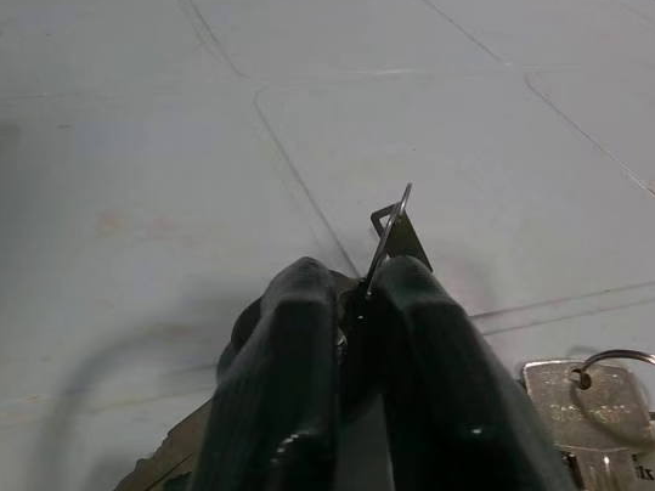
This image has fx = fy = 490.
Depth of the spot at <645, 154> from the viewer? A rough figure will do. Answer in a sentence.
It's about 0.20 meters away.
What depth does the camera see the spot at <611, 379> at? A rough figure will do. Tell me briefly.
Close to 0.12 meters.
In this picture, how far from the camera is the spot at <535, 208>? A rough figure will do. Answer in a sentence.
That's 0.17 meters.
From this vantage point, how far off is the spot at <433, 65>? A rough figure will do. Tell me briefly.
Estimated at 0.23 meters.
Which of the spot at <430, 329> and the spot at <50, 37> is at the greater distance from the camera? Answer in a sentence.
The spot at <50, 37> is farther.
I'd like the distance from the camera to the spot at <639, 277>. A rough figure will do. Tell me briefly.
Approximately 0.15 meters.
